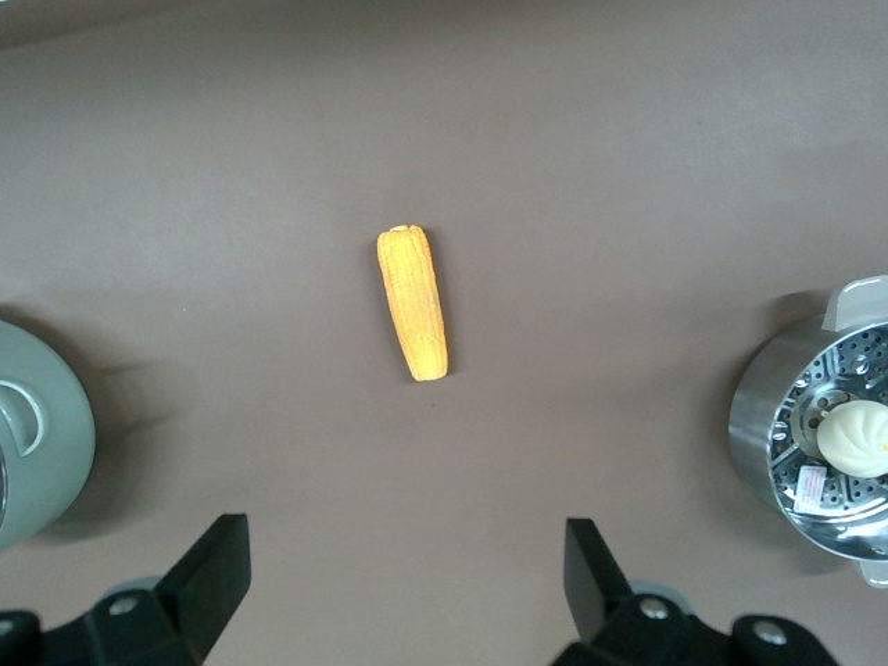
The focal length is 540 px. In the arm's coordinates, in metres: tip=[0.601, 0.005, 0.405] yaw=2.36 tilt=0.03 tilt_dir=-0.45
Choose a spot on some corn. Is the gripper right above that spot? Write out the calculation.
Corn: at (403, 249)
Spot straight below the gripper: (445, 345)
Gap right in the picture ≈ -0.039 m
Gap up in the picture ≈ 0.097 m
Picture right, in the arm's axes = (cos(yaw), sin(yaw)) = (cos(2.36), sin(2.36)) = (-0.710, 0.704)
Picture up, in the arm's axes = (-sin(yaw), cos(yaw)) = (-0.704, -0.710)
Move = gap right × picture right + gap up × picture up = -0.039 × (-0.710, 0.704) + 0.097 × (-0.704, -0.710) = (-0.041, -0.096) m
Goal = tip + move = (0.601, 0.005) + (-0.041, -0.096) = (0.560, -0.091) m
Distance to move = √((-0.041)² + (-0.096)²) = 0.104 m
Lined up (within 0.02 m)? 0.104 ≥ 0.02, so no
